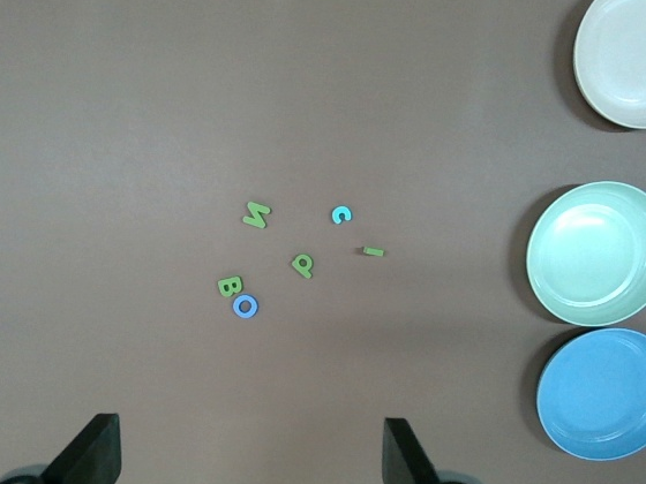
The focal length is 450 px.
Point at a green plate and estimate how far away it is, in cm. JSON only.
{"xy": [585, 265], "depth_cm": 62.4}
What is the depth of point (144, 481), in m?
0.667
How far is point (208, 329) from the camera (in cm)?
63.8
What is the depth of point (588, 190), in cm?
60.0
